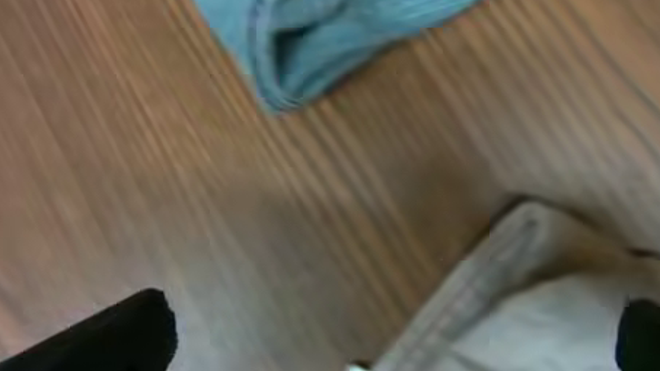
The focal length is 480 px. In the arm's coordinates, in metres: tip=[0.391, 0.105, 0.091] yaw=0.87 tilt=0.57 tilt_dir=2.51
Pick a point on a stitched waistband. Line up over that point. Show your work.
Stitched waistband: at (462, 288)
Going straight down, the gripper lands at: (405, 260)
Error right in the image ≈ 0.023 m
Error up in the image ≈ -0.010 m
Image right, in the arm's axes = (cos(yaw), sin(yaw)) = (cos(0.87), sin(0.87)) = (0.645, 0.764)
Image up, in the arm's axes = (-sin(yaw), cos(yaw)) = (-0.764, 0.645)
Move = error right × image right + error up × image up = 0.023 × (0.645, 0.764) + (-0.010) × (-0.764, 0.645) = (0.022, 0.011) m
Target = tip + move = (0.391, 0.105) + (0.022, 0.011) = (0.413, 0.116) m
Distance to move = √(0.022² + 0.011²) = 0.025 m
Lined up to begin with (within 0.02 m)? 0.025 ≥ 0.02, so no
